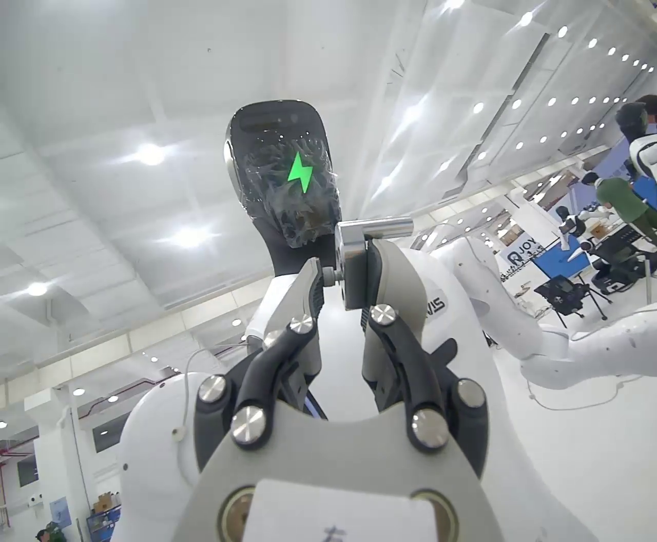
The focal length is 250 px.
How far is point x=141, y=301 from where the picture was taken?
A. 12.0 metres B. 8.5 metres C. 4.3 metres D. 6.0 metres
C
How far is point x=224, y=293 from where the picture was taken?
A. 7.5 metres B. 3.5 metres C. 5.2 metres D. 10.9 metres
C
How far is point x=530, y=118 from where the picture was taken?
A. 5.6 metres B. 3.2 metres
A
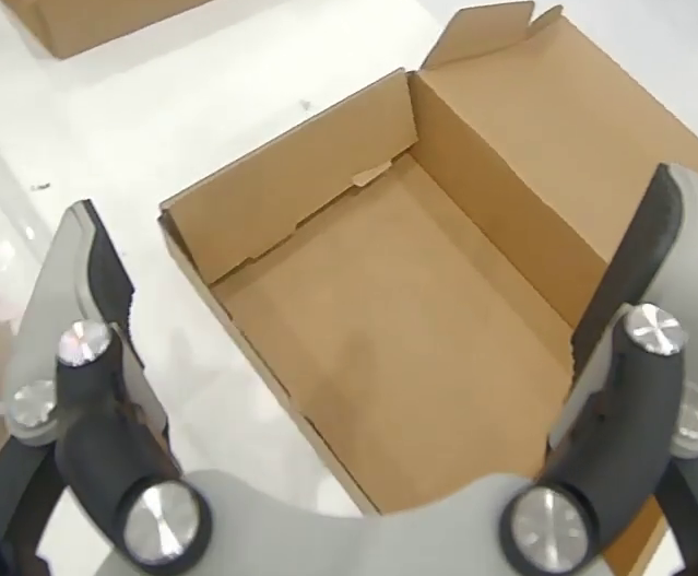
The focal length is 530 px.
How far is point x=487, y=77 from where the picture was taken?
A. 0.4 metres B. 0.2 metres
A
How far is point x=38, y=320 from where the picture was taken? Round it.
0.1 metres
How far is point x=627, y=1 from where the picture was taken?
A. 1.1 metres B. 0.8 metres C. 2.4 metres D. 1.7 metres
D
